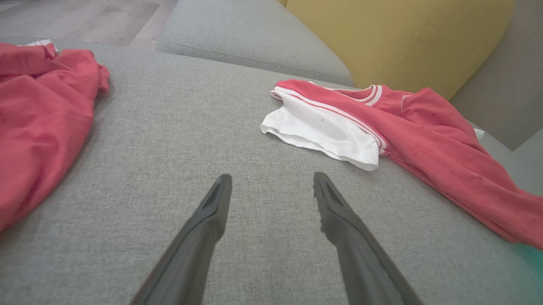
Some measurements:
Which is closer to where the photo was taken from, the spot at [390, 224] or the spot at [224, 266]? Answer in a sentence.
The spot at [224, 266] is nearer.
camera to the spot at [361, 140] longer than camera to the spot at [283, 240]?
Yes
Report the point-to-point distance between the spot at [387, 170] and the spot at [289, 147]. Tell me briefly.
About 11.6 cm.
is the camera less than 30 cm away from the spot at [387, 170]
Yes
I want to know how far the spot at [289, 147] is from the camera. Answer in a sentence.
It's 21.3 cm away.
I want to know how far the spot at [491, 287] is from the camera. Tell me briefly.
Roughly 17.2 cm from the viewpoint.
